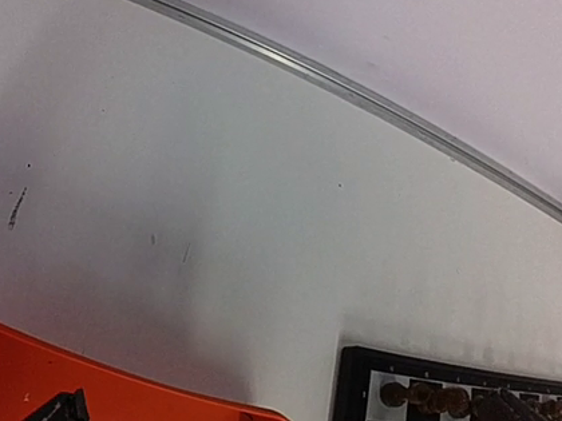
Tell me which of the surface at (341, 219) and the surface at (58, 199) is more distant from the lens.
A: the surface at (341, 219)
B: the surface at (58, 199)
A: the surface at (341, 219)
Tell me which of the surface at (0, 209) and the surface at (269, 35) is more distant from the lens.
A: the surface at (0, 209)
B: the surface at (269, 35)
B: the surface at (269, 35)
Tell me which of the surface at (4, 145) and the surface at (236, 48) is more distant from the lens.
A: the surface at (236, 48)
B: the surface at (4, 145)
A: the surface at (236, 48)
